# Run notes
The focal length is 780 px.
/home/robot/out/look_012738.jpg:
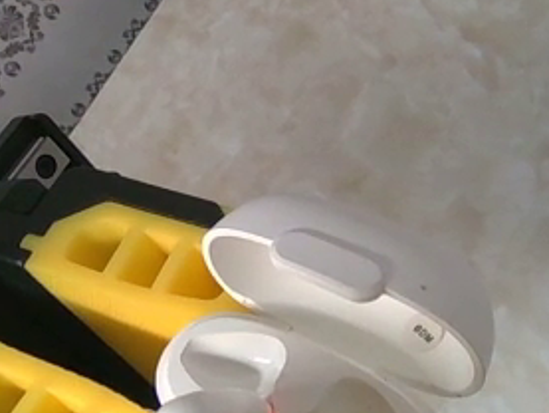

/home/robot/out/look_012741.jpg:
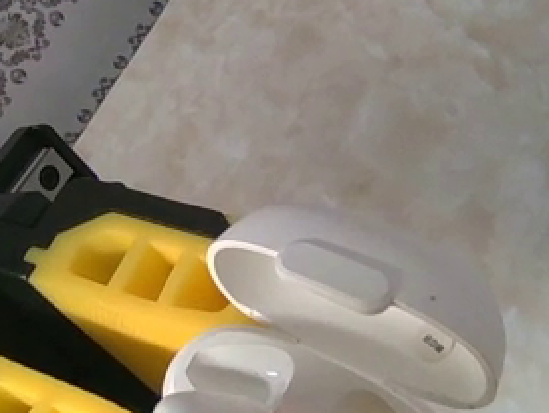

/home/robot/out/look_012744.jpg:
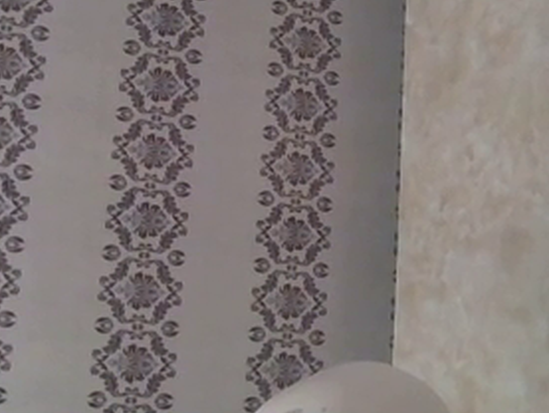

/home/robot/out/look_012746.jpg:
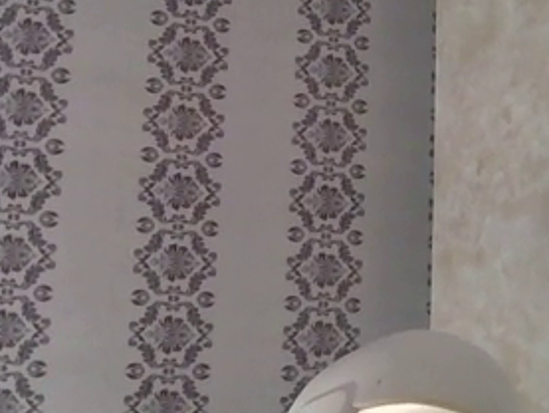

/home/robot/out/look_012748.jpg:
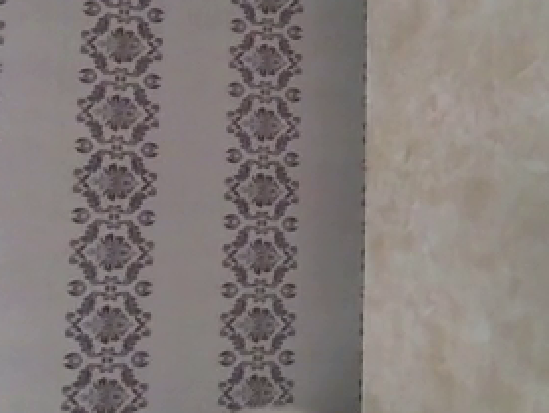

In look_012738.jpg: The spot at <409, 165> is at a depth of 45 cm.
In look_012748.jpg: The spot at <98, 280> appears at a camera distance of 66 cm.
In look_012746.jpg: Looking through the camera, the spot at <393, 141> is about 73 cm away.
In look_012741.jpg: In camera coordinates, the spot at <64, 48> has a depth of 68 cm.
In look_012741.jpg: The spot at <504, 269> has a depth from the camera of 39 cm.
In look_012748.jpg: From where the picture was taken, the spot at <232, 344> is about 70 cm away.
